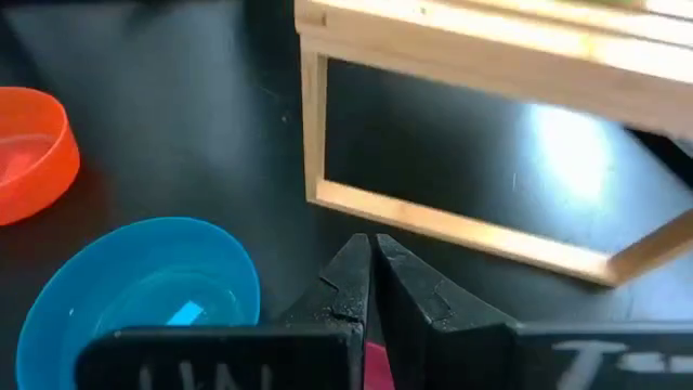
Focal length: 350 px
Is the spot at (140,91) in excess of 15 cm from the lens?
yes
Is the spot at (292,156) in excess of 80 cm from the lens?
no
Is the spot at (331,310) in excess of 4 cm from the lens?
yes
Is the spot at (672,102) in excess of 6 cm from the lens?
yes
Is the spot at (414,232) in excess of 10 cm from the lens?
yes
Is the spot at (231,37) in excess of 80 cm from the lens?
no
